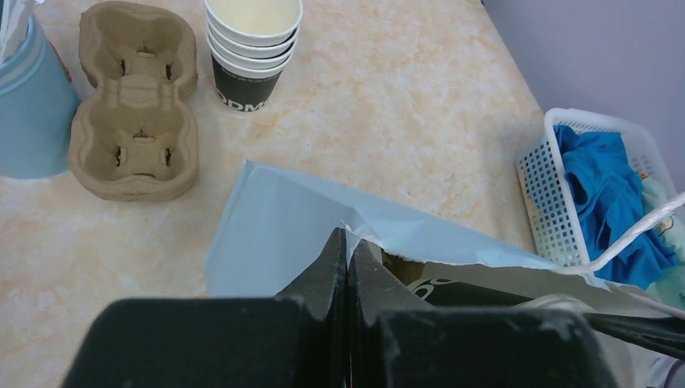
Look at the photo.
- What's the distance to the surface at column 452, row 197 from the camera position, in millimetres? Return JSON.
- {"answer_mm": 535}
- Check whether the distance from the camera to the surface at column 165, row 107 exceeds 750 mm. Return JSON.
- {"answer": false}
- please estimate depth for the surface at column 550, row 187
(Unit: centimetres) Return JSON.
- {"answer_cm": 51.0}
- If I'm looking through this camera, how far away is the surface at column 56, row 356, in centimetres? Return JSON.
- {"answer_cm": 31.2}
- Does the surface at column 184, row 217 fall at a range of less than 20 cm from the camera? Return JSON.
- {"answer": false}
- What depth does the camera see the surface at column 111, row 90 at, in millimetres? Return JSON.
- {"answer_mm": 343}
